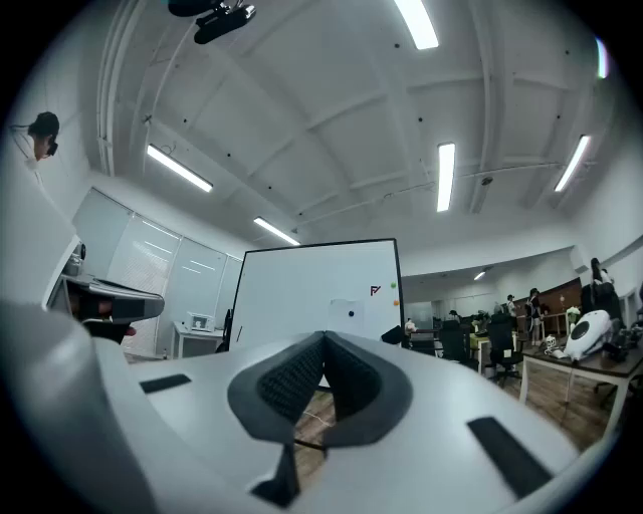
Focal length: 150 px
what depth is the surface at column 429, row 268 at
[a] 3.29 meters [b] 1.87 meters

[a]

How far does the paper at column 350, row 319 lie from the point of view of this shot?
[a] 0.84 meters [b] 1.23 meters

[a]

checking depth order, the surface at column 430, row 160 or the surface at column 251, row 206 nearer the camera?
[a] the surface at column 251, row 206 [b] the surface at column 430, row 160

[b]

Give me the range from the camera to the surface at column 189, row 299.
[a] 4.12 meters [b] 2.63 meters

[b]

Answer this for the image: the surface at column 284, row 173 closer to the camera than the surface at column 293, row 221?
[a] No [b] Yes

[b]

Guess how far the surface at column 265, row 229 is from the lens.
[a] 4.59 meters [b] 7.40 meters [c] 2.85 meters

[a]

